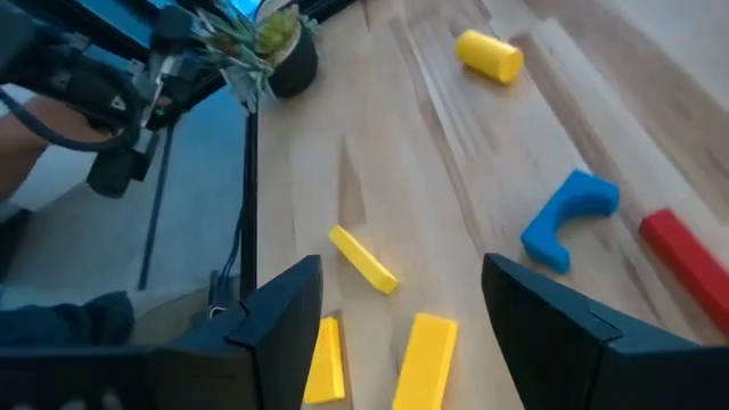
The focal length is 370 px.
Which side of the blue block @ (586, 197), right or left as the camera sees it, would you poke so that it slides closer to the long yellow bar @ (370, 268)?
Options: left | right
right
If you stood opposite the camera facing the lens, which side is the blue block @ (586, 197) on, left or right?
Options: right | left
left
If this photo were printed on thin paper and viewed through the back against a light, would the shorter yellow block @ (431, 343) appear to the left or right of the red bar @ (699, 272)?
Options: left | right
right
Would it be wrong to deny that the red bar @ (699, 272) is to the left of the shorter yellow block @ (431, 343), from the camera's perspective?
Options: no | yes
no
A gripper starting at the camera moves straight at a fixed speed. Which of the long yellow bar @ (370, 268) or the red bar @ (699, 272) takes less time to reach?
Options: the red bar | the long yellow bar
the red bar
